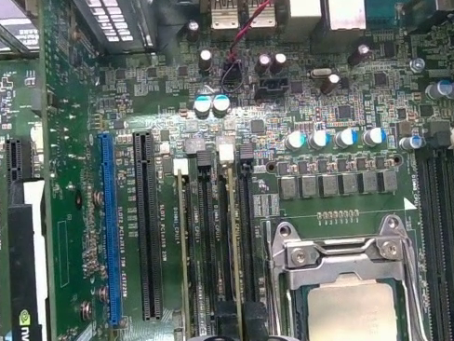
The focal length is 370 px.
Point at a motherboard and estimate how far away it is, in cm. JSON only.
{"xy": [327, 88], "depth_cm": 18.5}
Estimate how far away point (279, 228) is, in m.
0.185
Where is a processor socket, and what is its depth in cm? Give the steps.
Pixel: (353, 293)
Edge pixels: (308, 317), (396, 317)
Apparent size = 396 − 308 = 88 px
Actual size ≈ 4.4 cm
Distance = focal length × actual size ÷ apparent size = 370 × 4.4 ÷ 88 = 18.5 cm
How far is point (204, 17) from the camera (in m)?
0.184
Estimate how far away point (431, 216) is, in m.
0.186
